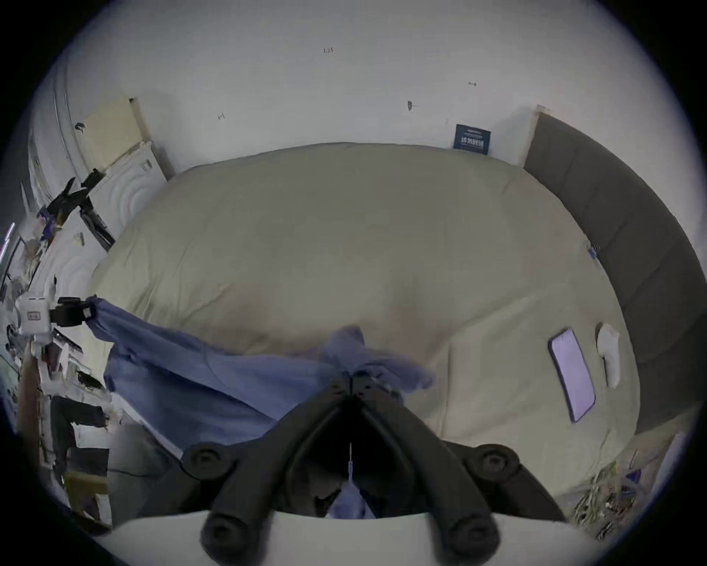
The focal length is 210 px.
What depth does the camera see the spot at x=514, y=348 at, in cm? 25.3cm
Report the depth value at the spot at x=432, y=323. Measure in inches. 11.6in
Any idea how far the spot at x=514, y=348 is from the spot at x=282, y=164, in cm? 90.2cm
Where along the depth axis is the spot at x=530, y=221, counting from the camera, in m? 0.405m
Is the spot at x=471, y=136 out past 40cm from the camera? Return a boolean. True
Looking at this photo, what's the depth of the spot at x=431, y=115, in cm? 68.8cm
